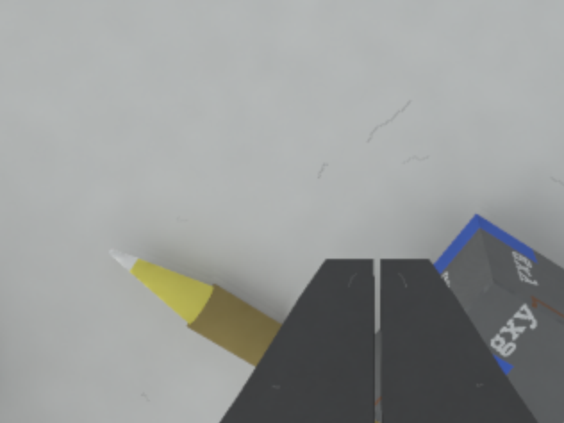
Would you say the box at [529, 322] or the marker at [211, 311] is farther from the camera? marker
What distance separates the spot at [157, 47] from the camera (centimeters)? 21.2
Report the depth value at the spot at [300, 61]. (in centimeters) 20.8
